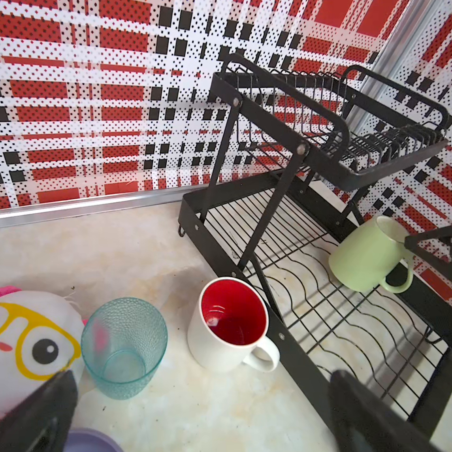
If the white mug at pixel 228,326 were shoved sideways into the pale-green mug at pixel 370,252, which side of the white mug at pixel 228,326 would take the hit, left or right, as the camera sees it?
right
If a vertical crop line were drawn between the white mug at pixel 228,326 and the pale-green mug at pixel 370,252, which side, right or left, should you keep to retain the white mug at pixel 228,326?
left
